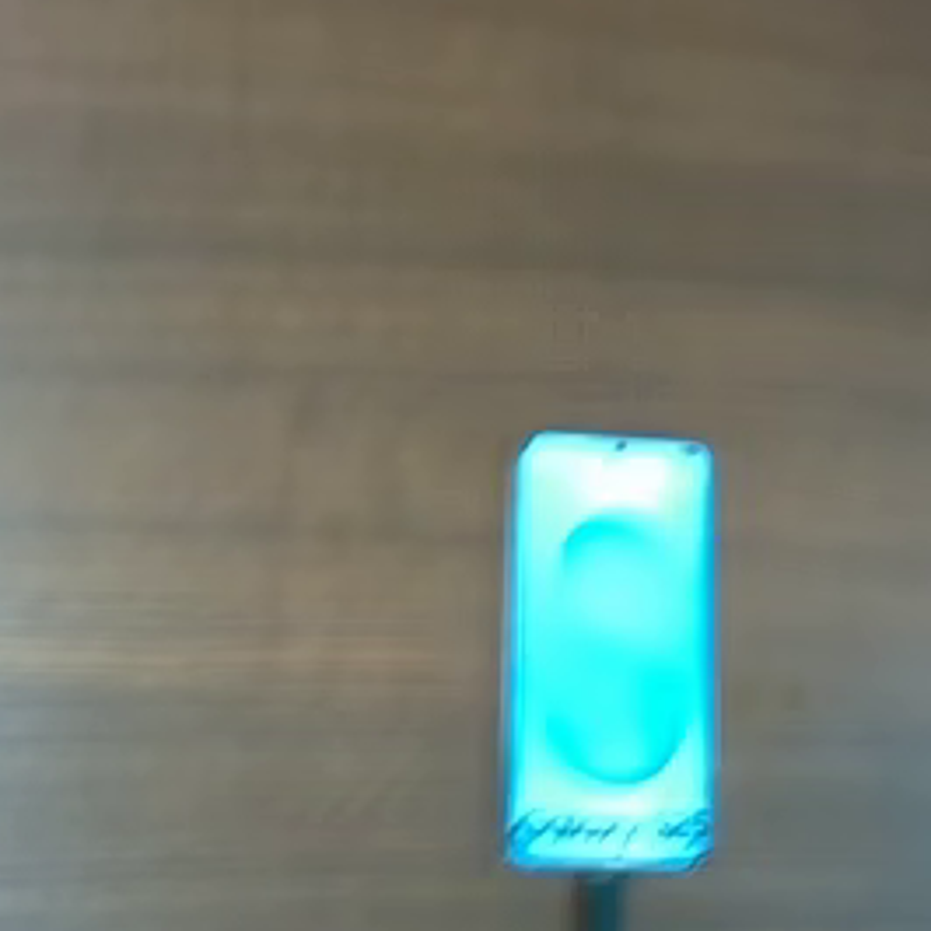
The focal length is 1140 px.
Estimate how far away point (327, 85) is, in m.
0.41
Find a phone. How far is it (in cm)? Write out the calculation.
Pixel: (610, 631)
Edge pixels: (610, 435), (610, 869)
Span in pixels = 869 − 435 = 434 px
Physical span ≈ 14.8 cm
Distance = focal length × physical span ÷ span in pixels = 1140 × 14.8 ÷ 434 = 38.9 cm
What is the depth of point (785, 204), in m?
0.43
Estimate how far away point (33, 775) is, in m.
0.36
